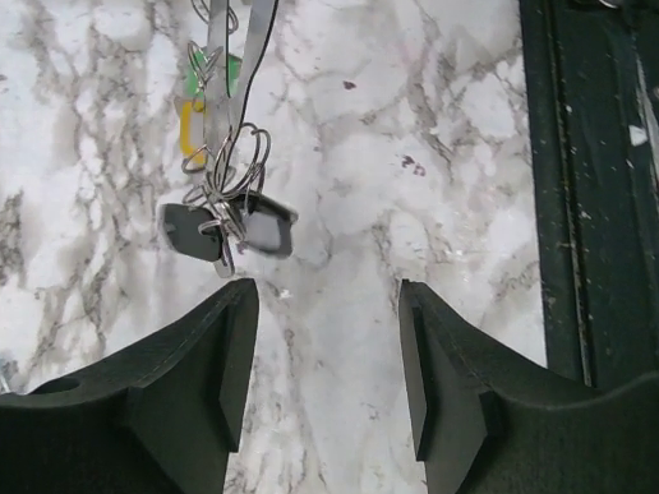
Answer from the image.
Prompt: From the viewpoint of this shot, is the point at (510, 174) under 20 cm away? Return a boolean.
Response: False

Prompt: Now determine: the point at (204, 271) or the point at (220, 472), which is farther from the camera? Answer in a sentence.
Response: Of the point at (204, 271) and the point at (220, 472), the camera is farther from the point at (204, 271).

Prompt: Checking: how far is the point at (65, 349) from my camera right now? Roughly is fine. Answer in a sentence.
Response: Relative to the camera, the point at (65, 349) sits at a depth of 34 cm.

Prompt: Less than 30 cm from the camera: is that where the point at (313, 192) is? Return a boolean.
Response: False

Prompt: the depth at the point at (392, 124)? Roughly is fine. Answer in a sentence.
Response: Seen from the camera, the point at (392, 124) lies at a depth of 38 cm.

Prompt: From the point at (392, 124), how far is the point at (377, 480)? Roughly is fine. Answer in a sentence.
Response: Taking depth into account, the point at (392, 124) and the point at (377, 480) are 25 cm apart.

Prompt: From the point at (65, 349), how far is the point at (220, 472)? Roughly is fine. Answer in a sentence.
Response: The actual distance between the point at (65, 349) and the point at (220, 472) is close to 27 cm.

